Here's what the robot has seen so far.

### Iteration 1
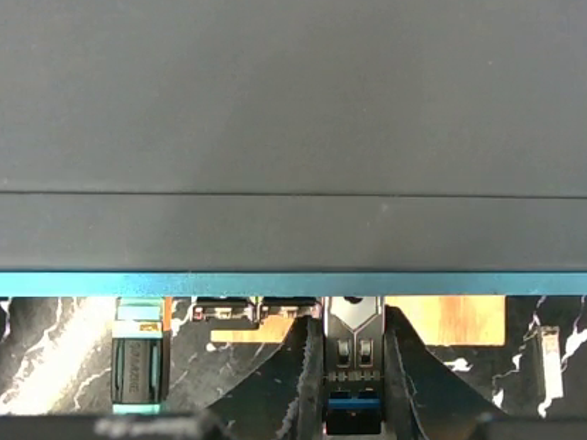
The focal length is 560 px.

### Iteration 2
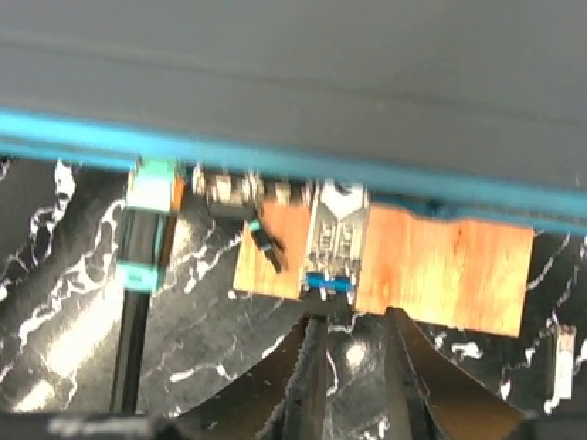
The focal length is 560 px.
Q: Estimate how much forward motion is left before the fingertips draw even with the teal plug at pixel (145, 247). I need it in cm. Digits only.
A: 1.0

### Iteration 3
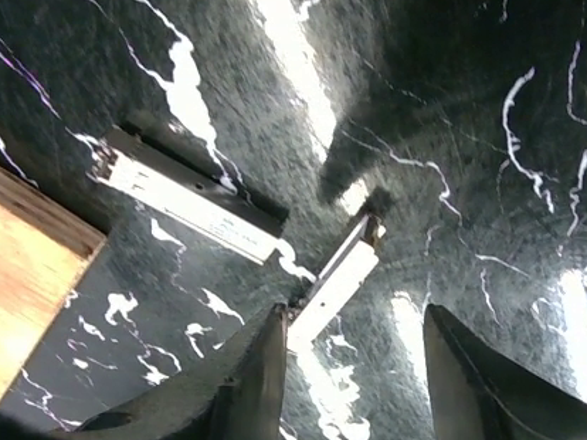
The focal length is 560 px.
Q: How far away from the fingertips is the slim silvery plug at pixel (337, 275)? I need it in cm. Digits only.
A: 2.1
